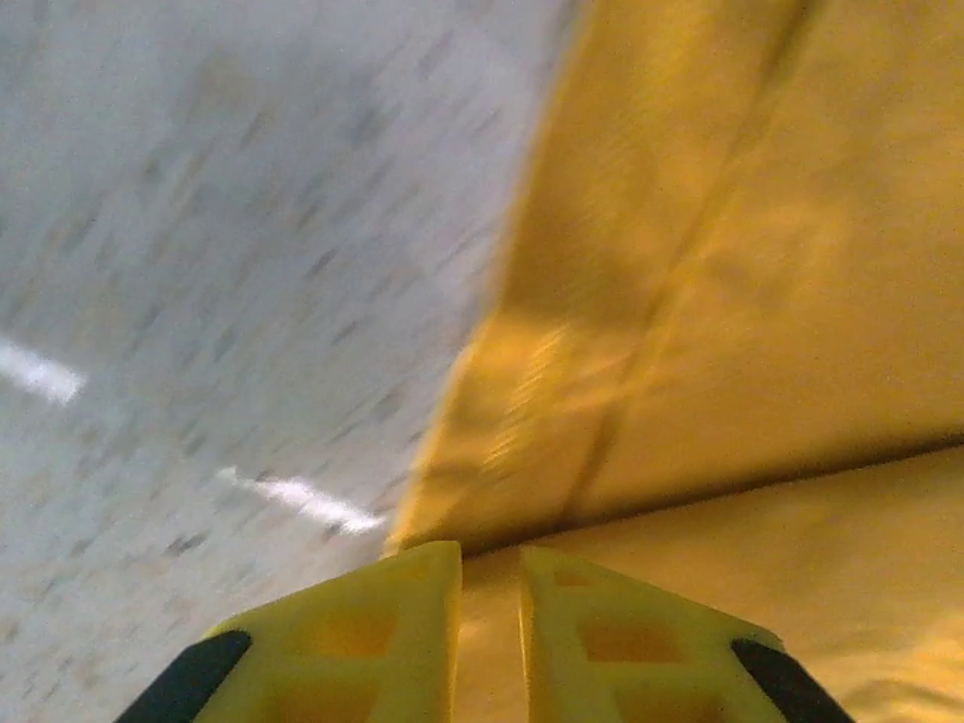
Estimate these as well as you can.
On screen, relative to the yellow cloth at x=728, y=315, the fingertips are lower.
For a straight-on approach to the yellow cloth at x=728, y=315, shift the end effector 0.050 metres right and 0.025 metres up.
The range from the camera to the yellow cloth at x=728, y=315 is 0.123 metres.
